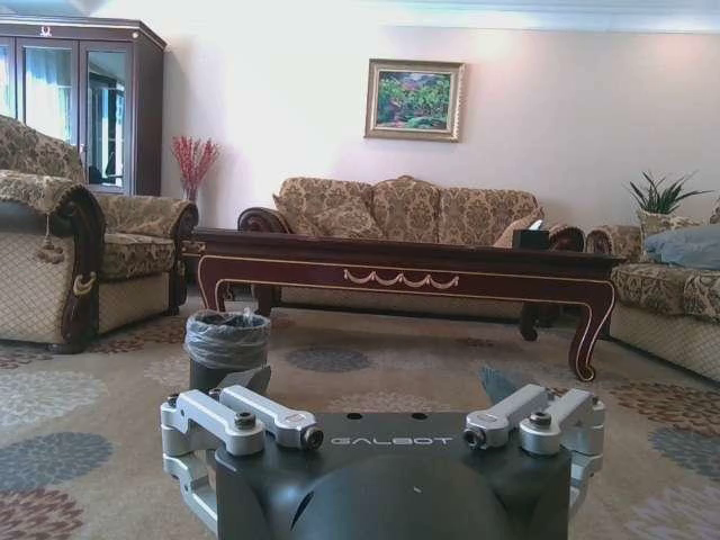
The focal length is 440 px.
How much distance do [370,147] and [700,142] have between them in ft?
8.895

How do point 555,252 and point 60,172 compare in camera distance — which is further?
point 60,172

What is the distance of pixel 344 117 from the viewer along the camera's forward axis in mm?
3774

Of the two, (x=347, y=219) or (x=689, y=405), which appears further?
(x=347, y=219)

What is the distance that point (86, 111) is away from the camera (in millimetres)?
3536

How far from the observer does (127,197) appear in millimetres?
2453

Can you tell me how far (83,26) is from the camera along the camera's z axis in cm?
340.5

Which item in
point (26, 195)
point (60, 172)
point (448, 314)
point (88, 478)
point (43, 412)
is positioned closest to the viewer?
point (88, 478)

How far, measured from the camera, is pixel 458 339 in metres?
2.368

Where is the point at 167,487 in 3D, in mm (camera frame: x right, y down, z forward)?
(-376, 431, 876)

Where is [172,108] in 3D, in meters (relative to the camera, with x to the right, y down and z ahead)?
(-1.607, -1.456, 3.873)

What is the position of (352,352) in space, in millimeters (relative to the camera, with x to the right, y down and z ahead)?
(-8, 358, 1983)

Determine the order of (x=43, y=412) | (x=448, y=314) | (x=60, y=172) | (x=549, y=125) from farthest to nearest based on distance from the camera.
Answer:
(x=549, y=125) → (x=448, y=314) → (x=60, y=172) → (x=43, y=412)

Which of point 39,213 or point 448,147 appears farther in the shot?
point 448,147

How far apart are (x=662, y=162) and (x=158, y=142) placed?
14.036 feet

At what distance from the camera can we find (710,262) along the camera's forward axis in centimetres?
200.4

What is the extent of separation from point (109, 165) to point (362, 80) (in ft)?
7.327

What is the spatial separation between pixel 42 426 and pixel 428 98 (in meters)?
3.493

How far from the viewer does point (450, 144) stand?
3.736m

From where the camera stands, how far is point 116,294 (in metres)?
1.951

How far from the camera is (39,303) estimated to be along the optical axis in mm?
1640

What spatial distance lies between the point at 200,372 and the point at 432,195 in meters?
2.700

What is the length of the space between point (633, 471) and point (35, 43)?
182.35 inches
